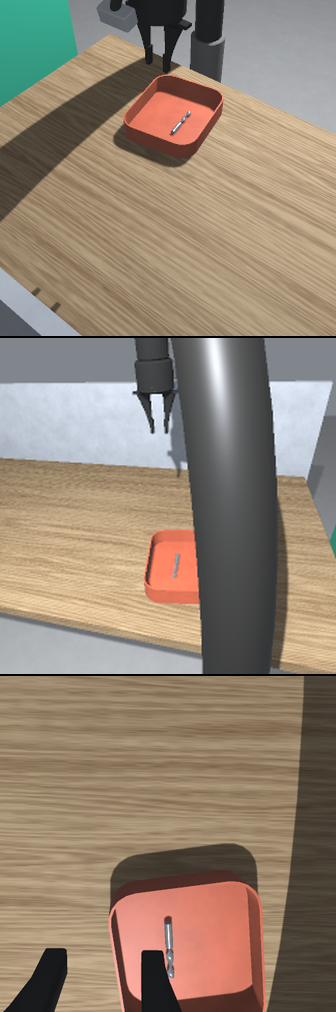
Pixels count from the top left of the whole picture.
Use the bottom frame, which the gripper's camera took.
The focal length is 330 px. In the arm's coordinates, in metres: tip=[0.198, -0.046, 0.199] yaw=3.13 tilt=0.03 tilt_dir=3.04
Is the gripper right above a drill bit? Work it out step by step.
Drill bit: at (169, 947)
Spot straight below the gripper: (120, 824)
Offset right in the image ≈ 0.061 m
Offset up in the image ≈ -0.146 m
Image right, in the arm's axes = (cos(yaw), sin(yaw)) = (cos(3.13), sin(3.13)) = (-1.000, 0.012)
Image up, in the arm's axes = (-sin(yaw), cos(yaw)) = (-0.012, -1.000)
Move = offset right * image right + offset up * image up = 0.061 * (-1.000, 0.012) + (-0.146) * (-0.012, -1.000) = (-0.059, 0.147) m
Goal = tip + move = (0.198, -0.046) + (-0.059, 0.147) = (0.139, 0.101) m
Length of the move = sqrt((-0.059)^2 + 0.147^2) = 0.158 m
Lined up (within 0.02 m)? 0.158 >= 0.02, so no
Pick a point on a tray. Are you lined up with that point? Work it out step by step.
Tray: at (200, 940)
Spot straight below the gripper: (120, 824)
Offset right in the image ≈ 0.100 m
Offset up in the image ≈ -0.142 m
Image right, in the arm's axes = (cos(yaw), sin(yaw)) = (cos(3.13), sin(3.13)) = (-1.000, 0.012)
Image up, in the arm's axes = (-sin(yaw), cos(yaw)) = (-0.012, -1.000)
Move = offset right * image right + offset up * image up = 0.100 * (-1.000, 0.012) + (-0.142) * (-0.012, -1.000) = (-0.098, 0.143) m
Goal = tip + move = (0.198, -0.046) + (-0.098, 0.143) = (0.100, 0.097) m
Length of the move = sqrt((-0.098)^2 + 0.143^2) = 0.173 m
Lined up (within 0.02 m)? 0.173 >= 0.02, so no
